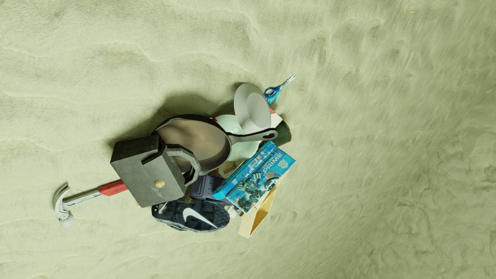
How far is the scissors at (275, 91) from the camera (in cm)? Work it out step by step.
Edge pixels: (293, 74), (269, 104)
Actual span across the view ≈ 12.5 cm
Span in pixels = √((293 − 269)² + (104 − 74)²) = 38 px
Focal length ≈ 360 px
Depth = focal length × actual span ÷ span in pixels = 360 × 12.5 ÷ 38 = 118.4 cm
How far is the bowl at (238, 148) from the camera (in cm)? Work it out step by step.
Edge pixels: (226, 114), (241, 161)
Actual span across the view ≈ 15.4 cm
Span in pixels = √((241 − 226)² + (161 − 114)²) = 49 px
Depth = focal length × actual span ÷ span in pixels = 360 × 15.4 ÷ 49 = 113.1 cm
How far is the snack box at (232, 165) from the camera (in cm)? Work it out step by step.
Edge pixels: (217, 171), (281, 117)
Actual span across the view ≈ 27.5 cm
Span in pixels = √((281 − 217)² + (171 − 117)²) = 84 px
Depth = focal length × actual span ÷ span in pixels = 360 × 27.5 ÷ 84 = 117.9 cm
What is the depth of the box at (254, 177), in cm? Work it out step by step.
Edge pixels: (285, 152), (232, 205)
Actual span across the view ≈ 23.0 cm
Span in pixels = √((285 − 232)² + (205 − 152)²) = 75 px
Depth = focal length × actual span ÷ span in pixels = 360 × 23.0 ÷ 75 = 110.4 cm
